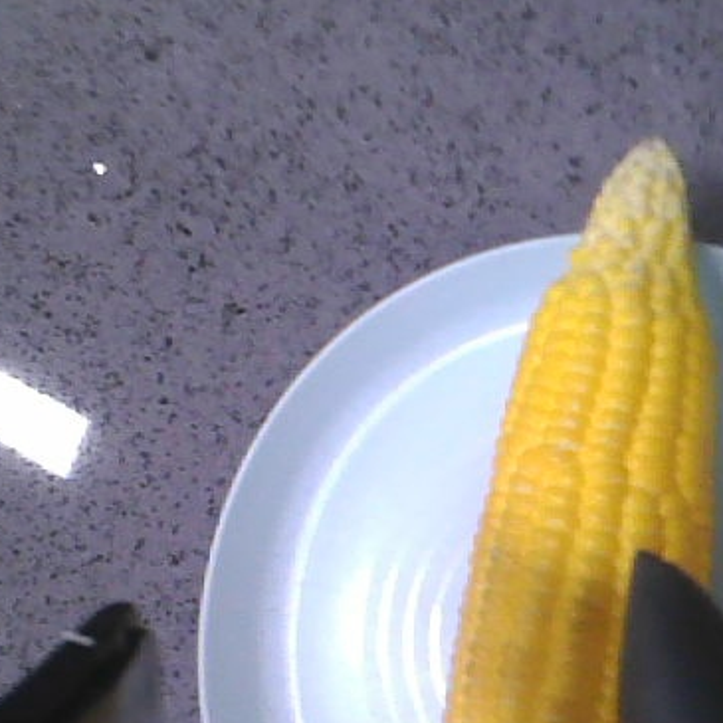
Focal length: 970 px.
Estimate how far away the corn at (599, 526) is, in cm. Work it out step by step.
Physical size: about 4.3 cm
Edge pixels: (483, 512), (709, 541)
Size in pixels = sqrt((709 - 483)^2 + (541 - 512)^2) = 228 px
Distance from the camera = focal length * physical size / size in pixels = 970 * 4.3 / 228 = 18.3 cm
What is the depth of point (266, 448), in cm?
24.7
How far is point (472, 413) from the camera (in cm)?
24.3
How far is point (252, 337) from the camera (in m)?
0.279
